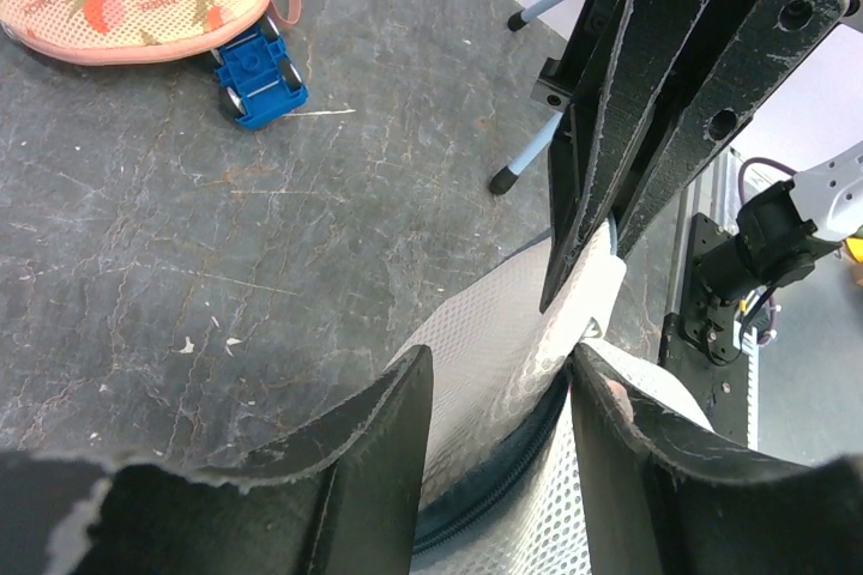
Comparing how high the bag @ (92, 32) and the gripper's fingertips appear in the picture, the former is higher.
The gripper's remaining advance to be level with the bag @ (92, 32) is 0.26 meters.
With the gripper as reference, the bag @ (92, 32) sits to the left.
